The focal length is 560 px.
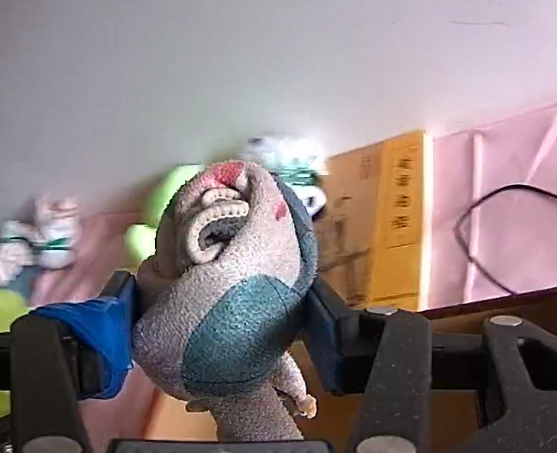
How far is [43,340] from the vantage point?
0.273ft

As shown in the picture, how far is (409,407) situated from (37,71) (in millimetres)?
763

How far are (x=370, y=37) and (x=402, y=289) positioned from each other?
266 millimetres

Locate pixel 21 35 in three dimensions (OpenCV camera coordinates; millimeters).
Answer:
(-338, -245, 662)

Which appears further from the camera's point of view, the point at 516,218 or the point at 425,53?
the point at 425,53

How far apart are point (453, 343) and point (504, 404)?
0.94 inches

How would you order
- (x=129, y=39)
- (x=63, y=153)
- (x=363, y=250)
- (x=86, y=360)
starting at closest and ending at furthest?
1. (x=86, y=360)
2. (x=363, y=250)
3. (x=129, y=39)
4. (x=63, y=153)

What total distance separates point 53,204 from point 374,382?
2.965ft

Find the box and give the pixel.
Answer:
(453, 419)

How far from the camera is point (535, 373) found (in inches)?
3.27

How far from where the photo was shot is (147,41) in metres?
0.635

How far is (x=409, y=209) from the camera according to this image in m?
0.559

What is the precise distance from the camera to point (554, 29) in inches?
20.15

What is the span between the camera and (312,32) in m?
0.584

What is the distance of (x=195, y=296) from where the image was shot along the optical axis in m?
0.120

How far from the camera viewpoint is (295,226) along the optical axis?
0.136 metres

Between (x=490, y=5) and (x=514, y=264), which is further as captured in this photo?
(x=490, y=5)

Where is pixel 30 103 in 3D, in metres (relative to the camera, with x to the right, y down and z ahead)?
(-0.362, -0.174, 0.762)
